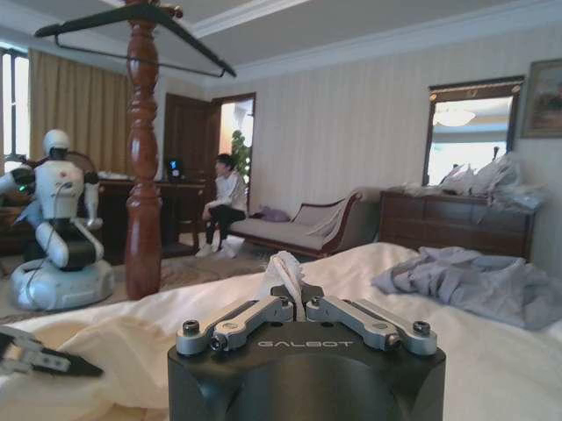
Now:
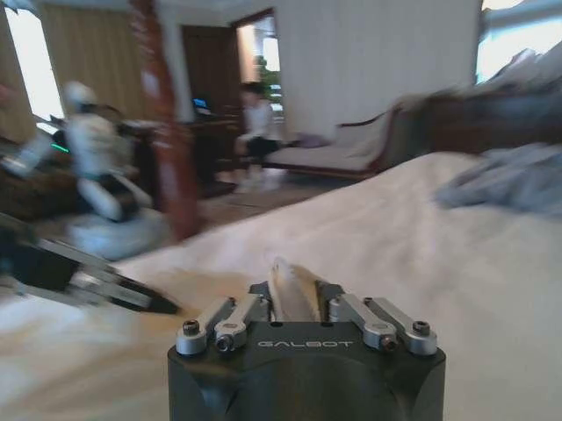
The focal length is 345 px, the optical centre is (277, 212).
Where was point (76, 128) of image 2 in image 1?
[44, 171]
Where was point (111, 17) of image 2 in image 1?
[103, 76]
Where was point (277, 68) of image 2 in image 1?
[250, 145]
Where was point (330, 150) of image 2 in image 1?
[291, 226]
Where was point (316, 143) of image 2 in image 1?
[279, 218]
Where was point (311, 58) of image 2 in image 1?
[283, 141]
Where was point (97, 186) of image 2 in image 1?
[52, 231]
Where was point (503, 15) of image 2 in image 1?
[446, 132]
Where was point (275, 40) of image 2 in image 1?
[252, 120]
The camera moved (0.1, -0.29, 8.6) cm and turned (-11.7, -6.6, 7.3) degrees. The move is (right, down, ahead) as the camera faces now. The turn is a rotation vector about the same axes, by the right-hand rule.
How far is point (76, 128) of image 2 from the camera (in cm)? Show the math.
Same point in image 1: (44, 171)
Lens distortion: small
Corrected for the turn = (44, 171) rotated by (11.7, 6.6, -7.3) degrees = (83, 130)
Parallax in x = 83 - 76 = 7 px, too small to triangulate
Depth ≈ 228.8 cm
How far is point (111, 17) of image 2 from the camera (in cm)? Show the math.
Same point in image 1: (103, 76)
Lens distortion: small
Corrected for the turn = (103, 76) rotated by (11.7, 6.6, -7.3) degrees = (115, 20)
Parallax in x = 115 - 111 = 4 px, too small to triangulate
Depth ≈ 444.0 cm
